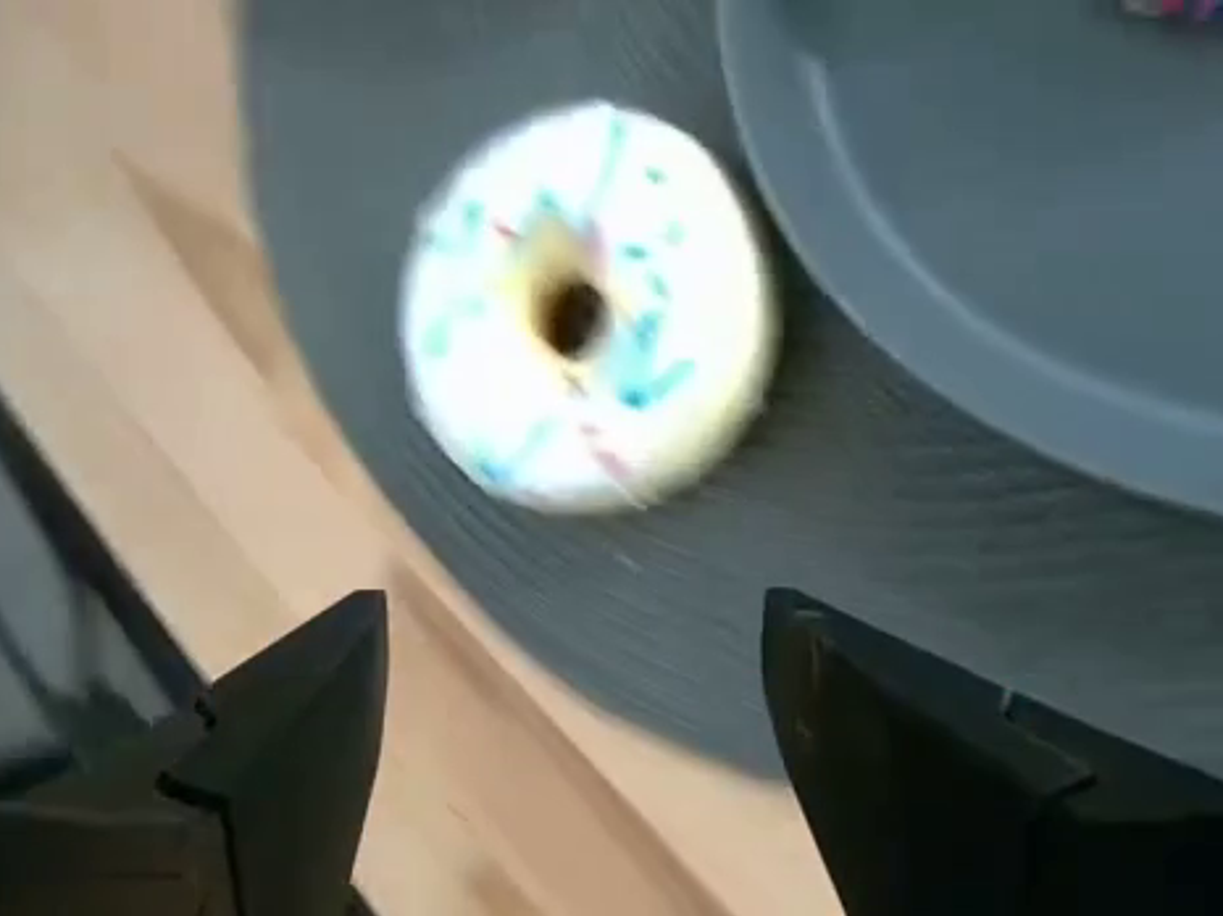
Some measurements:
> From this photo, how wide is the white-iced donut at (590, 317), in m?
Somewhere near 0.08 m.
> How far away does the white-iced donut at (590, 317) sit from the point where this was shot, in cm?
18 cm from the camera.
